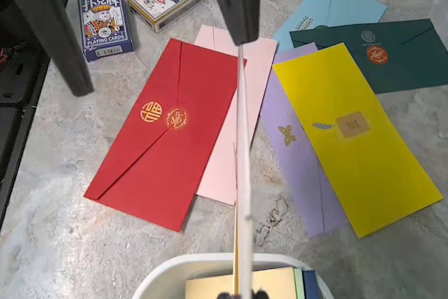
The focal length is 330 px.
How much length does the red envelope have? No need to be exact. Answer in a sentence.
The estimated length of the red envelope is 22 centimetres.
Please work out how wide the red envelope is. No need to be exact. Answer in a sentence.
The breadth of the red envelope is about 11 centimetres.
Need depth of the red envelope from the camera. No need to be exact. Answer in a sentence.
The red envelope lies at roughly 39 centimetres from the camera.
